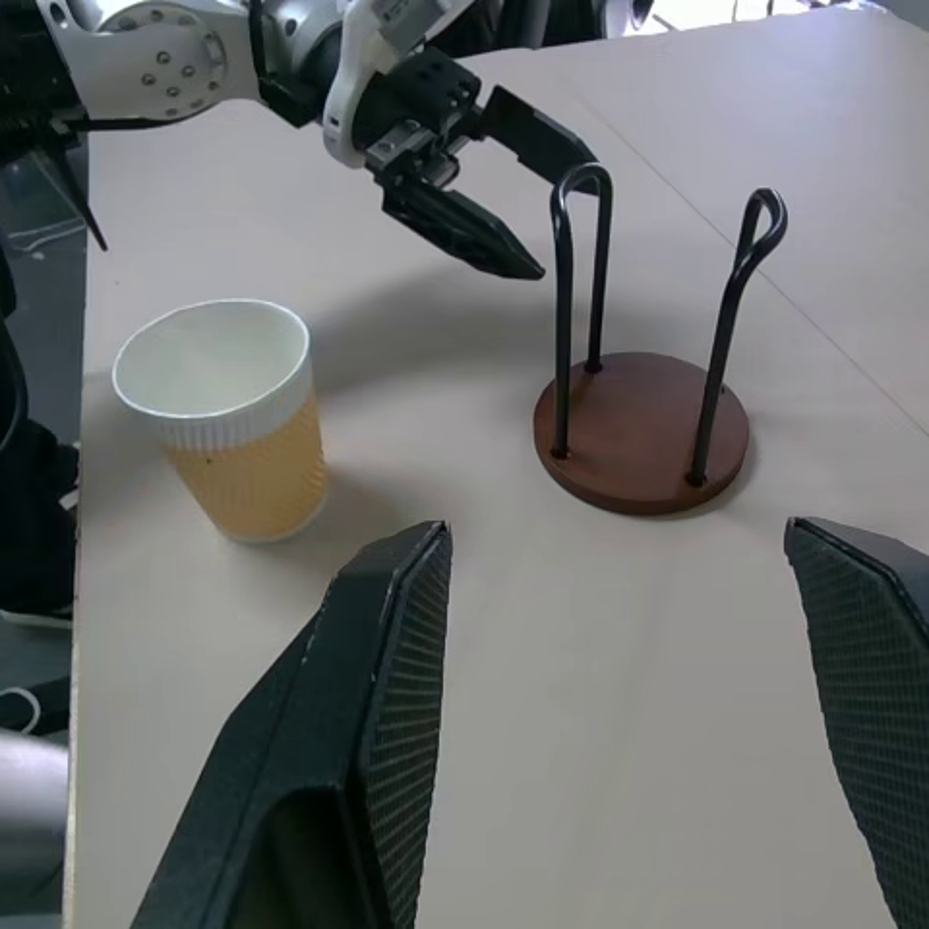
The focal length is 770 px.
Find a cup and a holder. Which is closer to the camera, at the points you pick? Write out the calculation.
Cup: pixel (213, 372), depth ≈ 30.9 cm
Holder: pixel (639, 430), depth ≈ 37.0 cm
Compare the depths: 30.9 < 37.0
Answer: cup
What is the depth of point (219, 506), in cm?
31.1
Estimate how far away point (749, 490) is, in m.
0.36
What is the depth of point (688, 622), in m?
0.31
